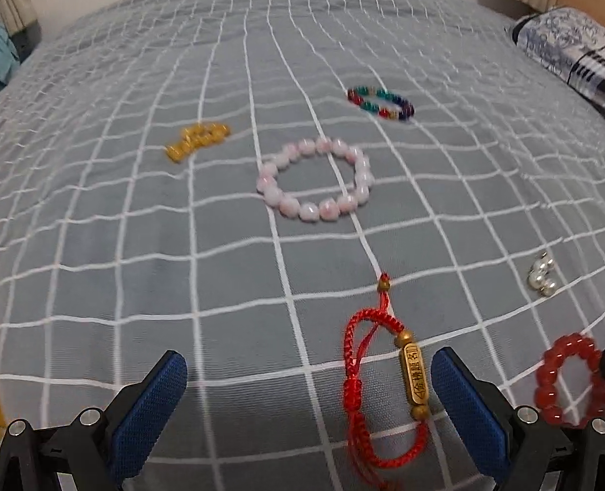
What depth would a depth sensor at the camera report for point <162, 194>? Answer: 190 mm
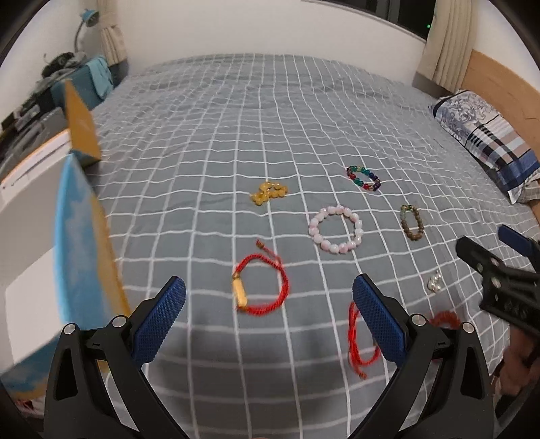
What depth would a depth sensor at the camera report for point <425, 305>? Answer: 197 mm
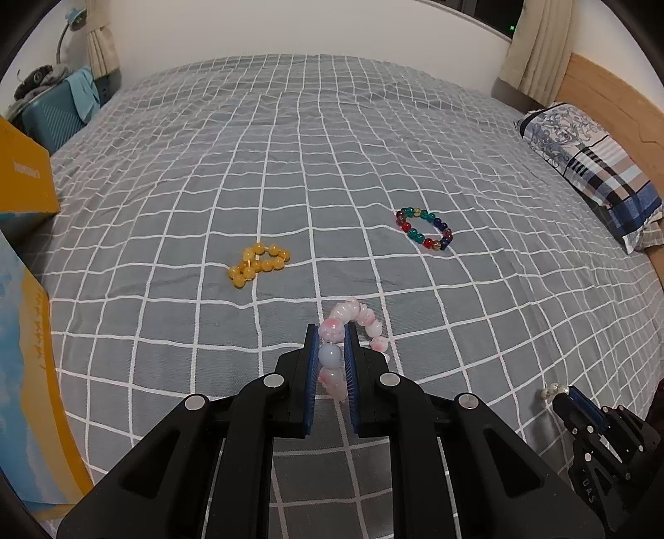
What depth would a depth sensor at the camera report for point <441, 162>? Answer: 402 mm
